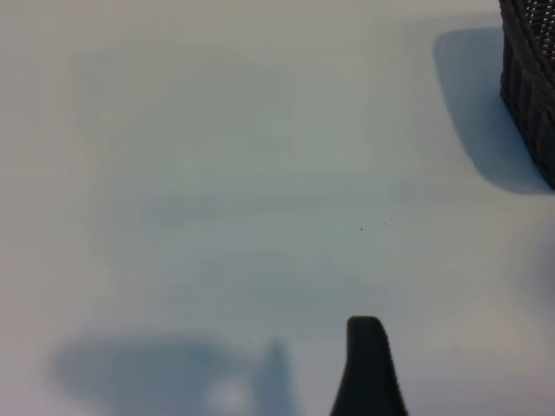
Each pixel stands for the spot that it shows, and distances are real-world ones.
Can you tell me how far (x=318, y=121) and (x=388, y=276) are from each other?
141 millimetres

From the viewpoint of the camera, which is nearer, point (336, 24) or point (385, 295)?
point (385, 295)

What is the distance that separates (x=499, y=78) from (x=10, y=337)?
428 millimetres

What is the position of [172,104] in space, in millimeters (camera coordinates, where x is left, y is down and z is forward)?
(93, -78, 379)

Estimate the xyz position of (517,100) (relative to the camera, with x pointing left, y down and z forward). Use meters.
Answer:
(-0.181, -0.075, 0.349)

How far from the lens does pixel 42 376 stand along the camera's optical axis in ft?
0.887

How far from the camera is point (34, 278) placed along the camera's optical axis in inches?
11.83

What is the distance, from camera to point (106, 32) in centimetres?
42.1

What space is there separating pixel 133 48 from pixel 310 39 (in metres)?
0.163

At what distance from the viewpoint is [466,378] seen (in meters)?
0.275

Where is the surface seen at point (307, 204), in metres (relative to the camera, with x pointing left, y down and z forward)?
(-0.018, 0.006, 0.333)

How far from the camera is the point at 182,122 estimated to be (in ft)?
1.212

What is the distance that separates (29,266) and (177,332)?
11.3 cm

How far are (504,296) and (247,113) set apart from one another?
0.236m

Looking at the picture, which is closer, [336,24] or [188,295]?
[188,295]

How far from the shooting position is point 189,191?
0.336 m

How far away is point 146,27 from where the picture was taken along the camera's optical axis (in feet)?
1.399

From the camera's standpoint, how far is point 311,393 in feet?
0.880

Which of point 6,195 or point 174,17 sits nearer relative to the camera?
point 6,195

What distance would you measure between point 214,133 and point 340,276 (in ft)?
0.507

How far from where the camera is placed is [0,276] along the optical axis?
30.1 centimetres
